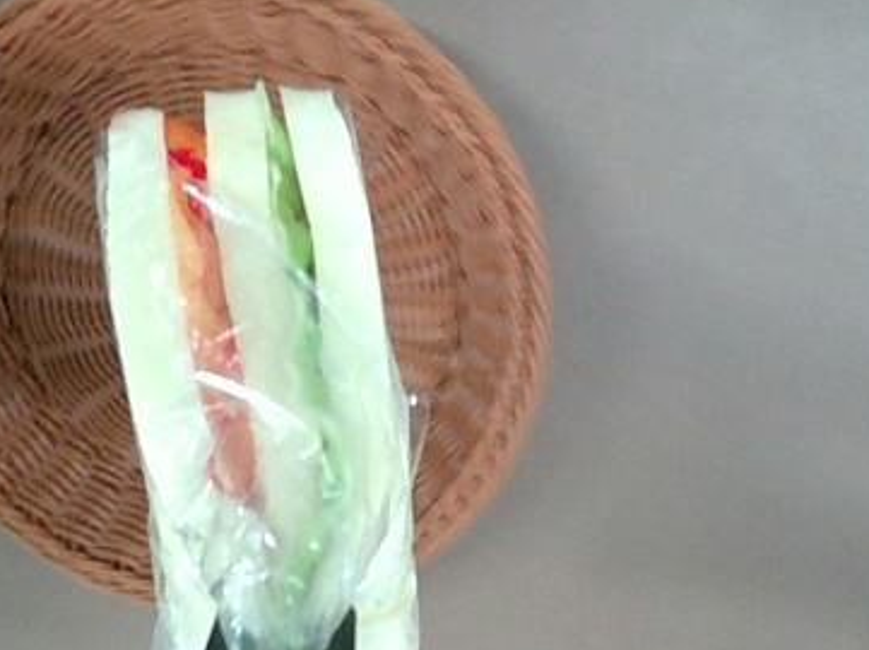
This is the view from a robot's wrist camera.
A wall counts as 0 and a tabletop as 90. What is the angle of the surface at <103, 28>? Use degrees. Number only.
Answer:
30
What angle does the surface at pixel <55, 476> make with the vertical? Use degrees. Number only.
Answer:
35
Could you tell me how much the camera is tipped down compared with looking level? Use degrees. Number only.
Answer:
74
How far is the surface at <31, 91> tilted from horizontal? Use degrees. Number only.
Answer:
63
